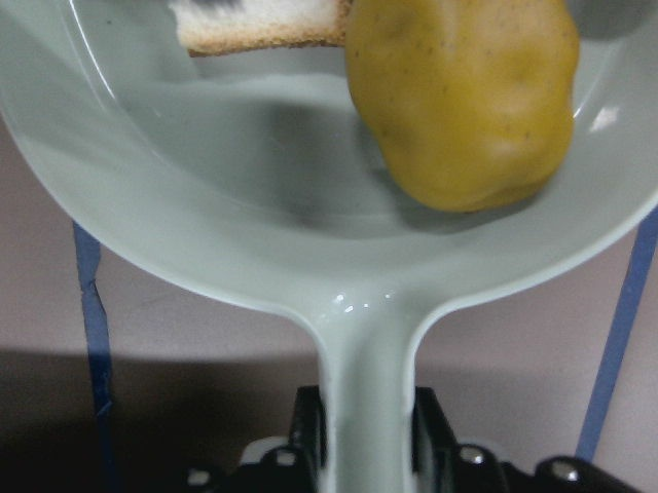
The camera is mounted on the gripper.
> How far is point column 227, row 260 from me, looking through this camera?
approximately 6.1 inches
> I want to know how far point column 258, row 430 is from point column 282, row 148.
approximately 5.5 inches
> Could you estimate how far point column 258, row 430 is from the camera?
approximately 9.3 inches
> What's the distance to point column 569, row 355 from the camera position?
approximately 8.9 inches
